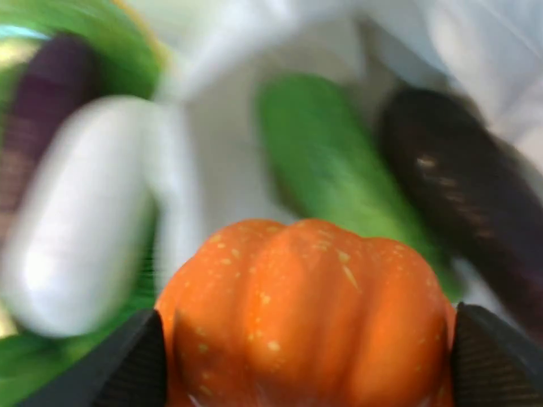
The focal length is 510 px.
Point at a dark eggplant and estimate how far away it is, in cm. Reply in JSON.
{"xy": [460, 180], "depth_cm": 22.2}
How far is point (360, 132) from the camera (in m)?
0.24
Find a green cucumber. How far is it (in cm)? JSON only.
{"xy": [337, 187], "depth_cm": 22.8}
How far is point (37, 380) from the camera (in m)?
0.26
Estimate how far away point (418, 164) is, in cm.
22.9
